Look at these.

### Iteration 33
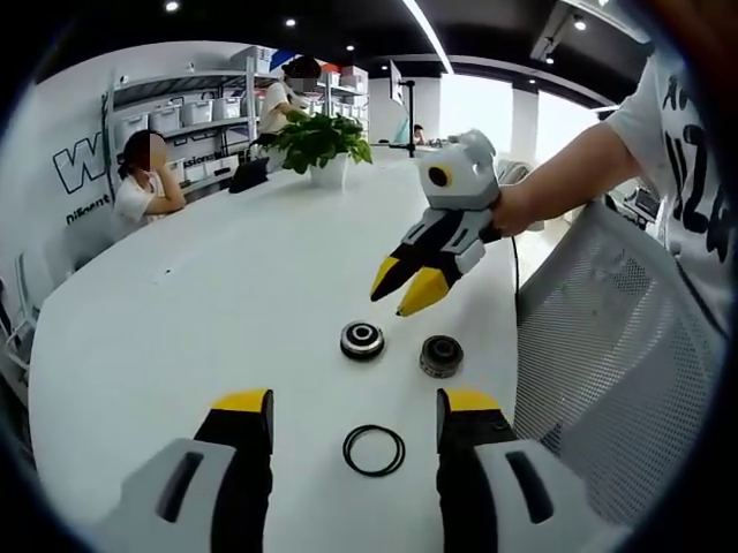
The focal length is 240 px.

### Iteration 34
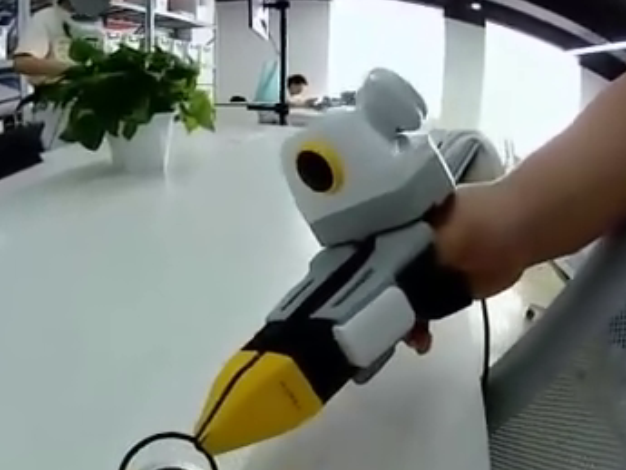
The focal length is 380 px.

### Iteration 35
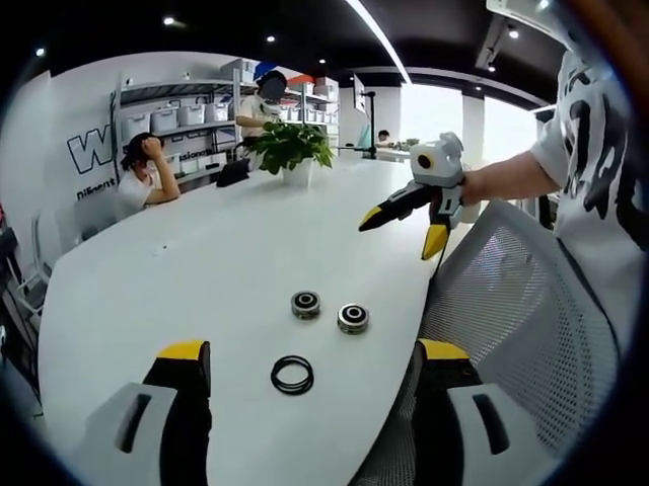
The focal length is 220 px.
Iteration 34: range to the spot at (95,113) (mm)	652
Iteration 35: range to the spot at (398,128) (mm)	4497
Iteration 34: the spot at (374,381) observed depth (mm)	252
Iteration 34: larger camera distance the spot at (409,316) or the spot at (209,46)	spot at (209,46)
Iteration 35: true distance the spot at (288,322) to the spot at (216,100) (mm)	3175
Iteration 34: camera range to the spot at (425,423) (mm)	222
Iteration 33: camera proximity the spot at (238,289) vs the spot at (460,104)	spot at (238,289)
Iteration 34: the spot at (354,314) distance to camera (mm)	144
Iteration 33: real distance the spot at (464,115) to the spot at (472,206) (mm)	5429
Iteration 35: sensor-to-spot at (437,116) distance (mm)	3917
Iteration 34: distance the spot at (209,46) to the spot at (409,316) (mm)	4837
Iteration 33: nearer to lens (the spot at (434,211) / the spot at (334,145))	spot at (434,211)
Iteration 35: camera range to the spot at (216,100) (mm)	2180
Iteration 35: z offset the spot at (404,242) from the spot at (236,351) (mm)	239
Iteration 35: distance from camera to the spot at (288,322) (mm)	279
